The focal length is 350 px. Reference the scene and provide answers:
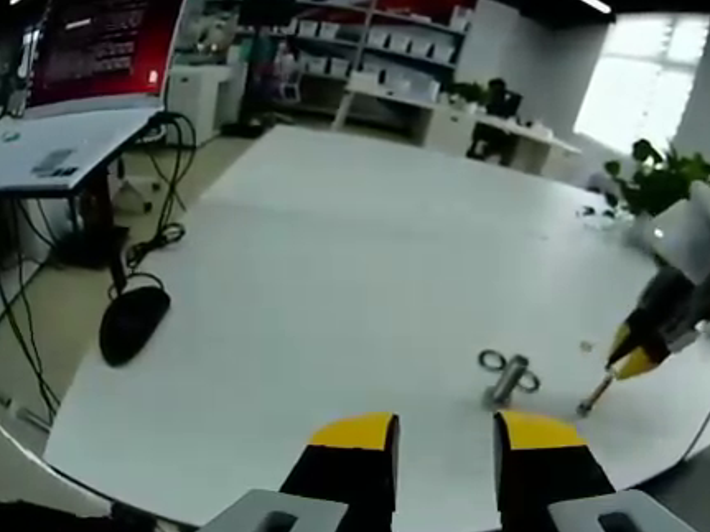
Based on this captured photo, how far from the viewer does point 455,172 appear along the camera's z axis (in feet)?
3.39

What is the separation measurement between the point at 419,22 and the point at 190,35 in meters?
3.57

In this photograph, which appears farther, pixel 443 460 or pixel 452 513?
pixel 443 460

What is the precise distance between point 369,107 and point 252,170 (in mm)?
4431

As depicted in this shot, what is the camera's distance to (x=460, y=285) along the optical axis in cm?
50.3

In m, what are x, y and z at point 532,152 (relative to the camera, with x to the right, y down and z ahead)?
(1.846, -1.232, 3.218)

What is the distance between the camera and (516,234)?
0.70 metres

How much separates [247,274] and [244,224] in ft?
0.44

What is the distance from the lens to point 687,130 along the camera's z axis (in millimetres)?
1788

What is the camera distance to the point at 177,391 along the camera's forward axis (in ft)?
0.96

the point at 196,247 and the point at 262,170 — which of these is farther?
the point at 262,170

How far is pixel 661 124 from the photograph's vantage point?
2.14 metres

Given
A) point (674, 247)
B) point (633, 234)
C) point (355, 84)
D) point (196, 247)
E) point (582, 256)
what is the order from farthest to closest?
point (355, 84) > point (633, 234) > point (582, 256) > point (196, 247) > point (674, 247)

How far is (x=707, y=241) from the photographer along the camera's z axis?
164 millimetres

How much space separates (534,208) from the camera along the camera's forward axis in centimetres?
88.5

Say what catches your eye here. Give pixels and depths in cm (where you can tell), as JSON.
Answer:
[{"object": "red-lit monitor", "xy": [109, 25]}, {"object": "black computer mouse", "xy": [132, 325]}, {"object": "green potted plant", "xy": [666, 175], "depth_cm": 68.1}]

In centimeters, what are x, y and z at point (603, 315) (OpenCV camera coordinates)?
(42.1, 9.0, 48.3)

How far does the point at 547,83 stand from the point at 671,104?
2.81 metres
